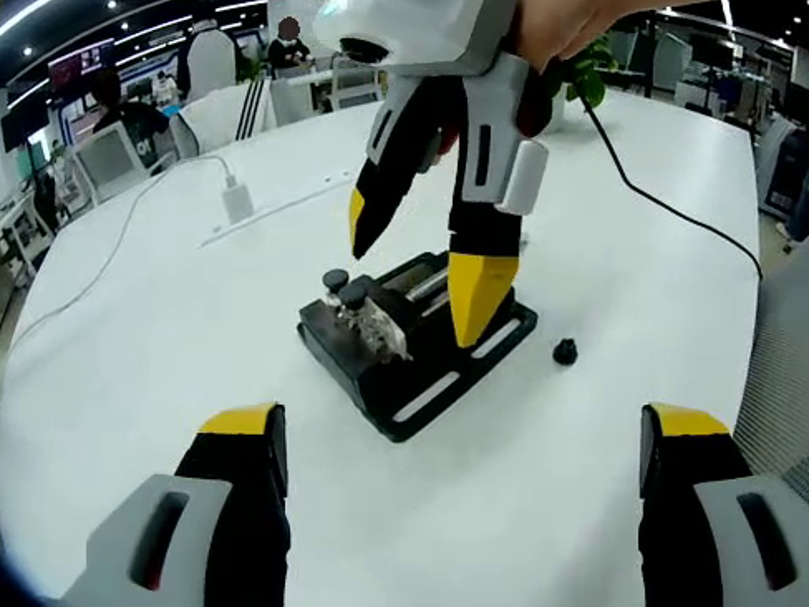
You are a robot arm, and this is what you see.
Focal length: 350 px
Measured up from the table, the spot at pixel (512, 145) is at 16.3 cm.
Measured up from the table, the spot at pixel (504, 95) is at 18.2 cm.
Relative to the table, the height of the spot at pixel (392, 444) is 0.0 cm.
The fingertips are 9.0 cm off the table.
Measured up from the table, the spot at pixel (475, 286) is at 10.3 cm.
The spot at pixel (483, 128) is 16.8 cm above the table.
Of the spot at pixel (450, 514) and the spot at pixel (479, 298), the spot at pixel (450, 514) is lower.
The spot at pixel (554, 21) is 21.8 cm above the table.
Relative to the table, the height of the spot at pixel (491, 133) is 16.7 cm.
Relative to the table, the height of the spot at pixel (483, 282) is 10.5 cm.
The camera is 20.5 cm above the table.
